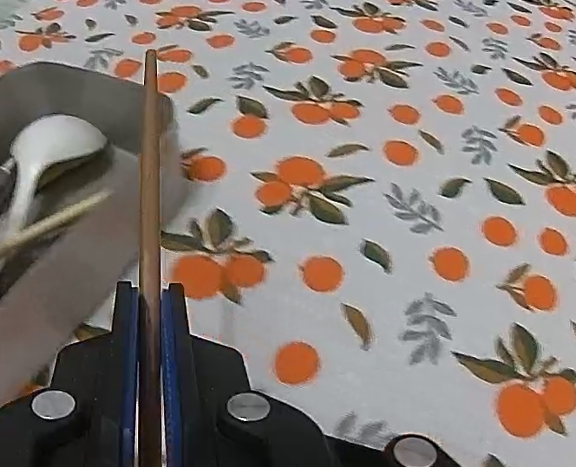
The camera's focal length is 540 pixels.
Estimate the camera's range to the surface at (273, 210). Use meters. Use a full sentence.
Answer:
The estimated depth of the surface at (273, 210) from the camera is 0.284 meters.
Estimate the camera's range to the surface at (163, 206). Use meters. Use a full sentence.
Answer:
The estimated depth of the surface at (163, 206) from the camera is 0.266 meters.
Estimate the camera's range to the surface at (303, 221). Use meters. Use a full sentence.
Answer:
The estimated depth of the surface at (303, 221) from the camera is 0.280 meters.
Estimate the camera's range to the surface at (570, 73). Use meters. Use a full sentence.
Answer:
The estimated depth of the surface at (570, 73) from the camera is 0.396 meters.
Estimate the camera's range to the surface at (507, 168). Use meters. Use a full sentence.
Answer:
The estimated depth of the surface at (507, 168) from the camera is 0.315 meters.
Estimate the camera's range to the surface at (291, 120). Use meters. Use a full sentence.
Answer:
The estimated depth of the surface at (291, 120) from the camera is 0.334 meters.
